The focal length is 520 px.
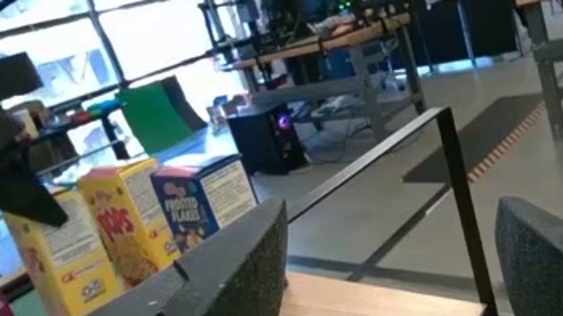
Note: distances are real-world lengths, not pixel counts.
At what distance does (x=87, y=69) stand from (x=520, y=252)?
5.044 m

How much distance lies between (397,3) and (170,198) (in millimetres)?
3038

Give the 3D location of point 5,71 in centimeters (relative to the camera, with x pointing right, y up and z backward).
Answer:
(-21.8, 7.0, -44.8)

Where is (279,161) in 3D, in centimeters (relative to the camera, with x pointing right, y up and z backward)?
(-0.2, -2.5, -349.5)

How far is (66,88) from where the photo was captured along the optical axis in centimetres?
471.2

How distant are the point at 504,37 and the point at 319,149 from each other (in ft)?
5.779

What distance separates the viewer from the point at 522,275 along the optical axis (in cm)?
8.8

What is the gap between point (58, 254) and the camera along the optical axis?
45.4 centimetres

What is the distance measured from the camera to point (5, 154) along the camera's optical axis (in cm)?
40.8

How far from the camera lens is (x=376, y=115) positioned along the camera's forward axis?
129.51 inches

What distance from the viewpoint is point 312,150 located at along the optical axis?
3676 mm

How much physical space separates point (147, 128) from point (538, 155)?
9.750 ft

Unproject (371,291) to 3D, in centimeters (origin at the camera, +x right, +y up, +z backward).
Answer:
(7.0, -10.1, -39.3)

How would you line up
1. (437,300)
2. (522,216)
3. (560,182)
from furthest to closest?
(560,182), (437,300), (522,216)

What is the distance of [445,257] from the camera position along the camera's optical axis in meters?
1.955

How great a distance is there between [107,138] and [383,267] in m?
2.751

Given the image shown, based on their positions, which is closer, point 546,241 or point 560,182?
point 546,241

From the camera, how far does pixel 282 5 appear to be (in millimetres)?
3717

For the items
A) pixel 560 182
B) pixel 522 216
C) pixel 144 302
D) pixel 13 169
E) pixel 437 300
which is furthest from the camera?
pixel 560 182

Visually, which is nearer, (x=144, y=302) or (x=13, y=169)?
(x=144, y=302)

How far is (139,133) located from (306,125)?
1312 mm

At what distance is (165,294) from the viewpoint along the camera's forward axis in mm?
70

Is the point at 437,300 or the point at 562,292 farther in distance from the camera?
the point at 437,300
